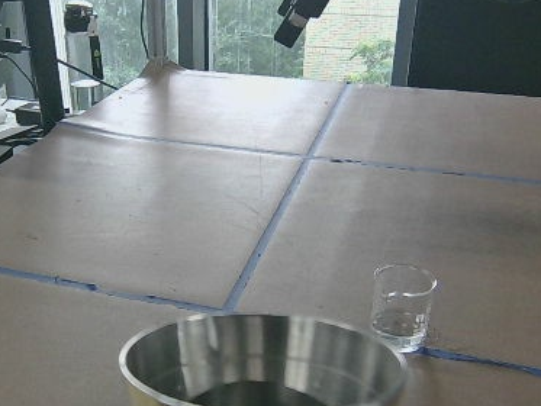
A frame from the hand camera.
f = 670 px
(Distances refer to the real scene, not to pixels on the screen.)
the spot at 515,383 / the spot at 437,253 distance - 21 centimeters
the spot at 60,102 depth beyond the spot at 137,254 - 44 centimeters
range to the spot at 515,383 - 54 centimeters
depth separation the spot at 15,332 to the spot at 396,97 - 67 centimeters
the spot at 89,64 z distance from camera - 131 centimeters
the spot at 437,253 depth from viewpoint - 73 centimeters
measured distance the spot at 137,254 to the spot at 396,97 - 69 centimeters
